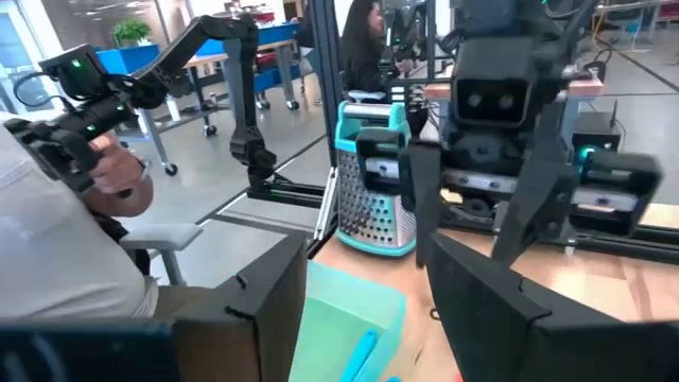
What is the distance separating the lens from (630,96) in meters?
3.825

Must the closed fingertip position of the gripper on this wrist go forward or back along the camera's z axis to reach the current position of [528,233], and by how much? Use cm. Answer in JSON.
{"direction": "forward", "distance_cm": 8.6}

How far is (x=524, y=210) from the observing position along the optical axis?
189 mm

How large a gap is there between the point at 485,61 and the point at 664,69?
241.00 inches

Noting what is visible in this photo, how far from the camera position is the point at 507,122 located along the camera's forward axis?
0.691 feet

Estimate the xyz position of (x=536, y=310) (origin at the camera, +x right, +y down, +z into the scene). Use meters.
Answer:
(0.036, 0.022, 0.061)

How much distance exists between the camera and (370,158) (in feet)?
0.879

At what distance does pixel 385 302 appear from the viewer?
0.449 metres

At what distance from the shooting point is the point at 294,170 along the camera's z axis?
3.231 metres

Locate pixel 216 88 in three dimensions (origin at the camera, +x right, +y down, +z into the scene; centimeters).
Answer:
(-159.2, -132.4, 451.0)

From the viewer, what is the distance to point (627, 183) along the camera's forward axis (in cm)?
19.7

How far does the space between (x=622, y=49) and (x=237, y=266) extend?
241.54 inches

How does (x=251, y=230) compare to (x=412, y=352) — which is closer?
(x=412, y=352)

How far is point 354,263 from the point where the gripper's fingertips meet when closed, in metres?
0.506

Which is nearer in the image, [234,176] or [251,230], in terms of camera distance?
[251,230]

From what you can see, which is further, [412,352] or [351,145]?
[351,145]

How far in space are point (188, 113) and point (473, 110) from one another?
4.321 m

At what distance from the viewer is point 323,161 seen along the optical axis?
333.7 centimetres

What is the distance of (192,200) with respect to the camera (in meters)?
2.919

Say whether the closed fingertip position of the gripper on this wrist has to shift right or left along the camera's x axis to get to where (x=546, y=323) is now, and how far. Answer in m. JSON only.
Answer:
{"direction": "right", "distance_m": 0.025}

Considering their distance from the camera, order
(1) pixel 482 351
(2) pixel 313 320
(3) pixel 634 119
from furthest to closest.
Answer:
(3) pixel 634 119 → (2) pixel 313 320 → (1) pixel 482 351

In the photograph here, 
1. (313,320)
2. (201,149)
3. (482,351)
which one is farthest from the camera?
(201,149)

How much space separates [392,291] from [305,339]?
13.9 centimetres

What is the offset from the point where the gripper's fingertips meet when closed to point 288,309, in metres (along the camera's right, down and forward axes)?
(-0.022, 0.010, -0.029)

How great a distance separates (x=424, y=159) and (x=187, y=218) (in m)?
2.702

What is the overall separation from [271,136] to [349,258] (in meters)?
3.795

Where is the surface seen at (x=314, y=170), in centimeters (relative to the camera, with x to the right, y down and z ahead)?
(-21.5, -17.4, 317.3)
